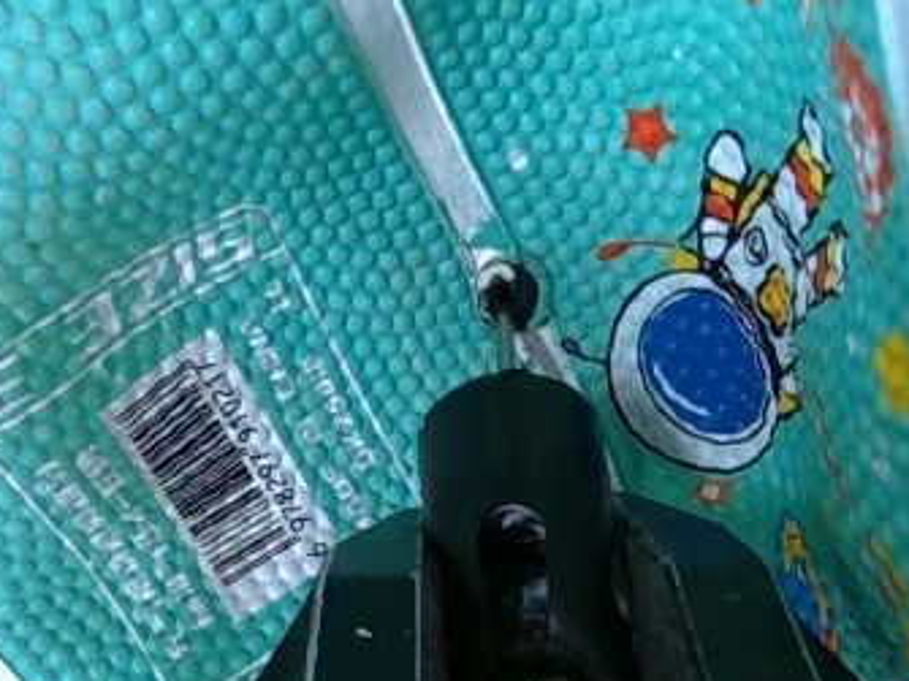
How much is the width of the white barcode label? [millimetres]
14 mm
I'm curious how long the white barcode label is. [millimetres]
27 mm
